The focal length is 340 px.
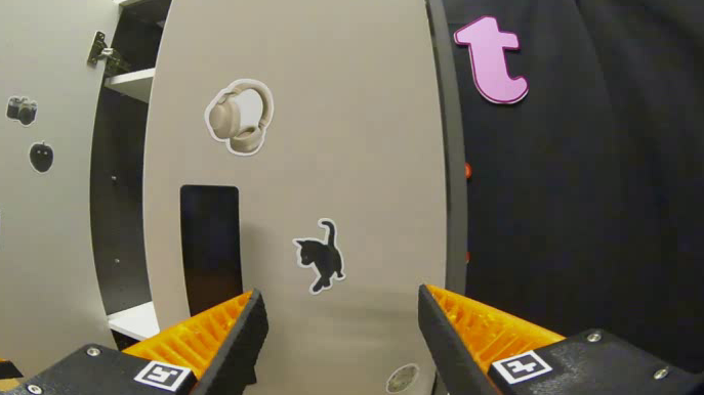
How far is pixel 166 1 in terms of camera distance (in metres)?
0.396

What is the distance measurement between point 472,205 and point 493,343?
69.2 centimetres

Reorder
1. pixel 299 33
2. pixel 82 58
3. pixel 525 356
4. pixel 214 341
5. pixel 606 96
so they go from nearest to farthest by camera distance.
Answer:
pixel 525 356 < pixel 214 341 < pixel 299 33 < pixel 82 58 < pixel 606 96

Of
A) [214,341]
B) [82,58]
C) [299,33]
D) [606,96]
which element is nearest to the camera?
[214,341]

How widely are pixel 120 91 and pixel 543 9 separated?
110.1 cm

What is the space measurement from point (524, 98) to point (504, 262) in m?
0.463

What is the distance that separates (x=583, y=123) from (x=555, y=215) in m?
0.274

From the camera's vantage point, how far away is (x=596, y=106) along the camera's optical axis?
2.133 ft

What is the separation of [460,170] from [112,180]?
21.09 inches

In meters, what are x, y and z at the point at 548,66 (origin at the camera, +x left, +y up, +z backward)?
(-0.539, 0.367, -0.695)

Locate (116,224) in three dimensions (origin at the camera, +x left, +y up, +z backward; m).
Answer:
(0.405, -0.077, -0.465)

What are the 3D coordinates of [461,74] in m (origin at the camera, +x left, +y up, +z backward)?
(-0.291, 0.351, -0.759)

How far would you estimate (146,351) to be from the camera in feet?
0.288

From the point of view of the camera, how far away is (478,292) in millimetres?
735

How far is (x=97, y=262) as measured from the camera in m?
0.409

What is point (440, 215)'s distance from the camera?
0.298 meters

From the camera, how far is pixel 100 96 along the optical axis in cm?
39.8

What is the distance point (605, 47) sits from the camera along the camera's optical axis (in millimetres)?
614

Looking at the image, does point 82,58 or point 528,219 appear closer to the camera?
point 82,58

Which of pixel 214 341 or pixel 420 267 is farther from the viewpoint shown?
pixel 420 267

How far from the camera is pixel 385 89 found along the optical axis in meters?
0.267

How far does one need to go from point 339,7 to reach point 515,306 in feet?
2.648

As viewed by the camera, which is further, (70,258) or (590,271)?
(590,271)
